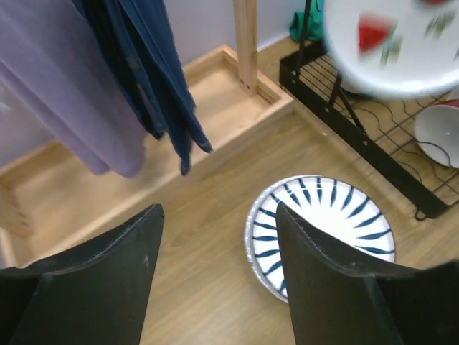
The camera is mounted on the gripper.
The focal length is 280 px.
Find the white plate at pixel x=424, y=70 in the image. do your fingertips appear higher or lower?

lower

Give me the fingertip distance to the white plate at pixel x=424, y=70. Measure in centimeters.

27 cm

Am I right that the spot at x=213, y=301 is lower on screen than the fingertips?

yes

